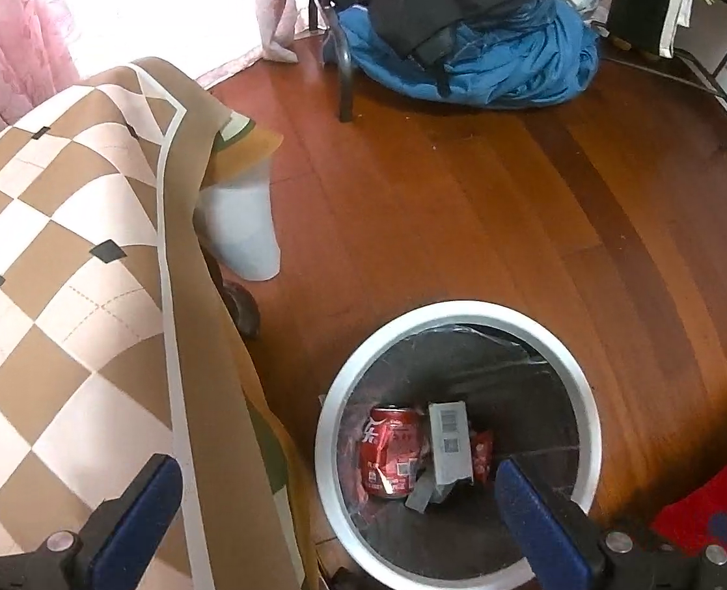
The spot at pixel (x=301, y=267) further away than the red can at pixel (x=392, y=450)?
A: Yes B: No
A
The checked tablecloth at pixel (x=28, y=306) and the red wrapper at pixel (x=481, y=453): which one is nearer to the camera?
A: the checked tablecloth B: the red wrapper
A
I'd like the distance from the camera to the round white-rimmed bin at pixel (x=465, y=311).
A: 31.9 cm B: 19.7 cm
A
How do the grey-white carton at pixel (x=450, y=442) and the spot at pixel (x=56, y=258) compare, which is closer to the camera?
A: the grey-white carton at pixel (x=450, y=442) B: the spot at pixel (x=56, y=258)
B
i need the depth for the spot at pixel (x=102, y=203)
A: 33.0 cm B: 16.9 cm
B
